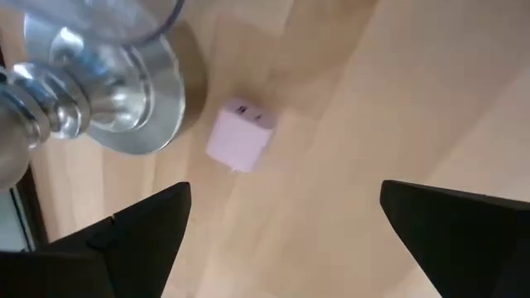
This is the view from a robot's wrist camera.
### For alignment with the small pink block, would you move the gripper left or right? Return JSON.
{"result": "left"}

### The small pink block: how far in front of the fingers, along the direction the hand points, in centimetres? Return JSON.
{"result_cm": 9.1}

